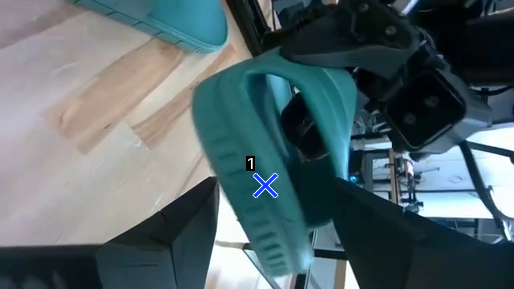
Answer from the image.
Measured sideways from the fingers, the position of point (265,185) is 0.7 cm left.
